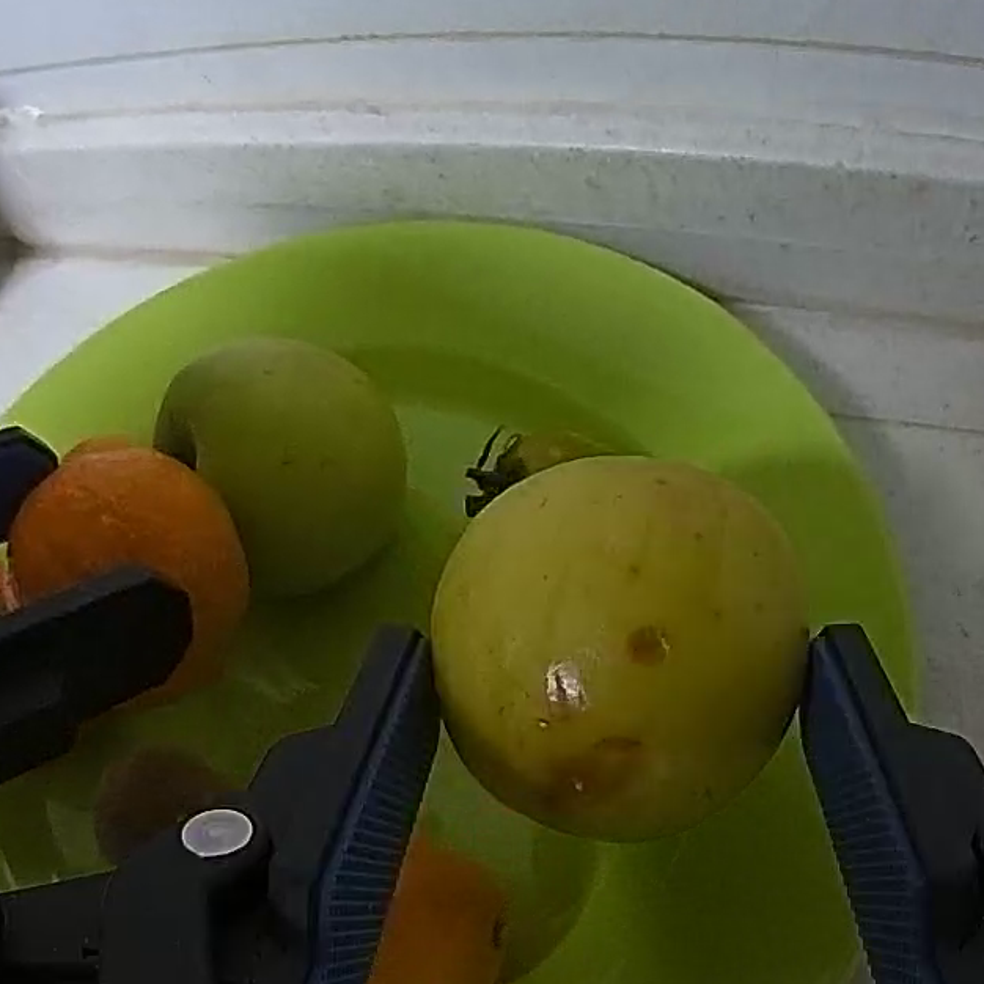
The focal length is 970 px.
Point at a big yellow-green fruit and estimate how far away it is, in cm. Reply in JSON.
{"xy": [618, 621], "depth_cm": 10.1}
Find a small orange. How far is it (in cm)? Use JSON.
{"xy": [434, 961], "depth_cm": 11.9}
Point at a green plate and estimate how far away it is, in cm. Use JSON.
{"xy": [670, 976], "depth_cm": 12.8}
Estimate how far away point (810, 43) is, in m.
0.187
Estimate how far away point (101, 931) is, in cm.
6.1
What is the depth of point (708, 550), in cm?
10.7
